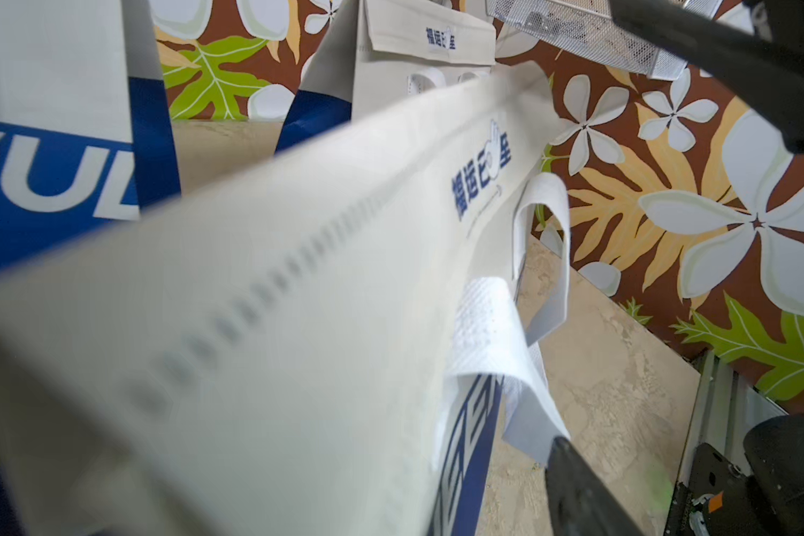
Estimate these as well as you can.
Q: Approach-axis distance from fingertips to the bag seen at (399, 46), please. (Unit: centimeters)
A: 19.3 cm
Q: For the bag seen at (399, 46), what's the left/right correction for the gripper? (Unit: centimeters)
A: 3.2 cm to the left
